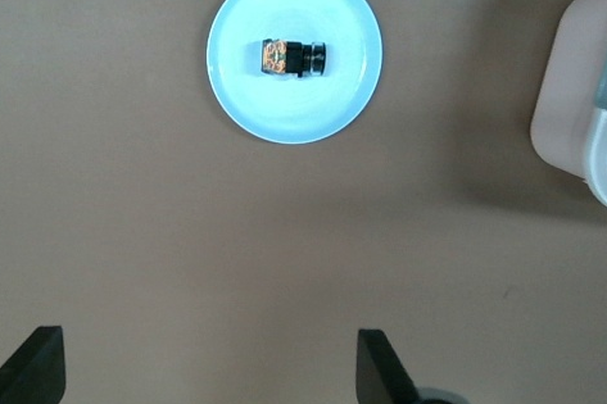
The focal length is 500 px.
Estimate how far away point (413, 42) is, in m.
0.546
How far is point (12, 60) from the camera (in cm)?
54.7
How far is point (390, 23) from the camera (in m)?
0.542
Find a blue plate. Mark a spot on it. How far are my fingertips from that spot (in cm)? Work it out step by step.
Where the fingertips would meet: pixel (210, 356), depth ≈ 16.4 cm
Blue plate: pixel (293, 3), depth ≈ 52.8 cm
Forward = object depth - fingertip depth = 52.8 - 16.4 = 36.4 cm
Right of the fingertips ≈ 6.5 cm
Down from the fingertips ≈ -23.8 cm
Total distance = √(forward² + right² + down²) = √(36.4² + 6.5² + (-23.8)²) = 44.0 cm
